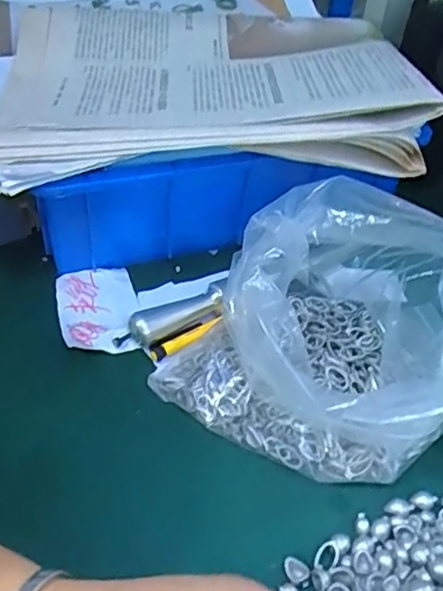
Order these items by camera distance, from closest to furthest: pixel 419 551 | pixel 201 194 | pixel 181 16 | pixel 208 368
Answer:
pixel 419 551 → pixel 208 368 → pixel 201 194 → pixel 181 16

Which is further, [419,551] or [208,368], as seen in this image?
[208,368]

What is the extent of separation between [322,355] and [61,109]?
22.6 cm

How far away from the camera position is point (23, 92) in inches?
15.58

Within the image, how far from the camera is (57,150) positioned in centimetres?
34.9

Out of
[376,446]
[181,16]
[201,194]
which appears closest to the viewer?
[376,446]

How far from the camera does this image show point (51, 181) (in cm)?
34.4

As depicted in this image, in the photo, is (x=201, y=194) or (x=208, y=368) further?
(x=201, y=194)

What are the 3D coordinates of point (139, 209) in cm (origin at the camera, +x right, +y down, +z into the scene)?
(-5.5, -5.8, 38.9)

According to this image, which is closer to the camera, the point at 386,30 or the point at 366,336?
the point at 366,336

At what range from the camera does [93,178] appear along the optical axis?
1.161ft

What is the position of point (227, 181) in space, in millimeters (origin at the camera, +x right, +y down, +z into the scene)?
(4, -77, 391)

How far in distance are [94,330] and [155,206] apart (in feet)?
0.299

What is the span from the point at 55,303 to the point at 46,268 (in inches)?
1.67

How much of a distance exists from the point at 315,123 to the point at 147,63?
0.482 ft

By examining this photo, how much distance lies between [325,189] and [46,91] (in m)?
0.203

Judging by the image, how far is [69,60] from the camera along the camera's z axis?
0.413 meters

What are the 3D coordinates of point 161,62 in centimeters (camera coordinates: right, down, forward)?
(-4.4, -17.0, 42.4)

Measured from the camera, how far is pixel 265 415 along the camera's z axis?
328mm

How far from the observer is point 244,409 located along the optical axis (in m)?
0.330

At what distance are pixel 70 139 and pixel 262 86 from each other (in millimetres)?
132

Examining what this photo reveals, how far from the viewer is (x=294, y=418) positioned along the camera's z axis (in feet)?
1.057

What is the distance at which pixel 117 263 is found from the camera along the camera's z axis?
419mm
